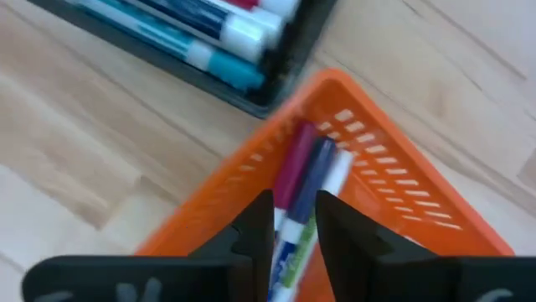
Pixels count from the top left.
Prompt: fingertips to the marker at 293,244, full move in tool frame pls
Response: 0.002 m to the right / 0.032 m down / 0.011 m forward

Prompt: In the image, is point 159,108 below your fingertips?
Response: no

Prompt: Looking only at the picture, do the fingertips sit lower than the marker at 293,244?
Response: no

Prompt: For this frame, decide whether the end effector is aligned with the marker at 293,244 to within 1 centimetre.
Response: no

